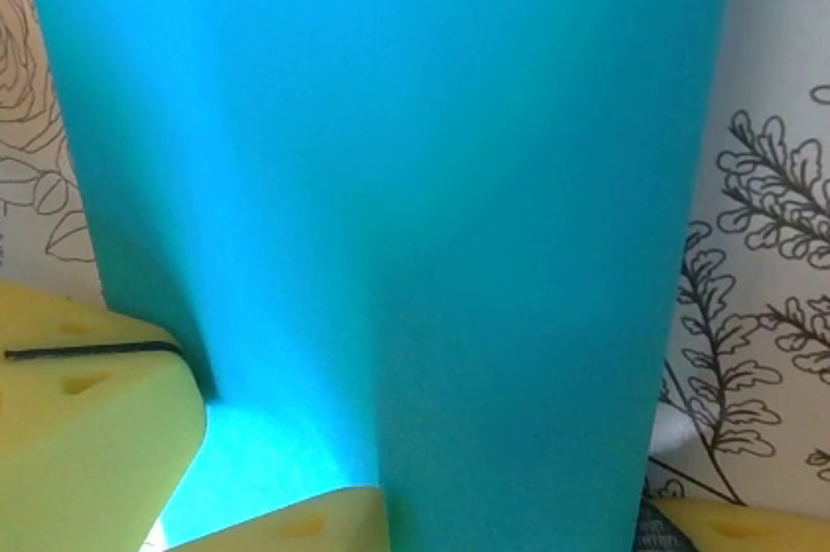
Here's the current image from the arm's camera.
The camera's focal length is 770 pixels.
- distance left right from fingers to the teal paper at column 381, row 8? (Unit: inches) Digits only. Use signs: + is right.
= -0.5
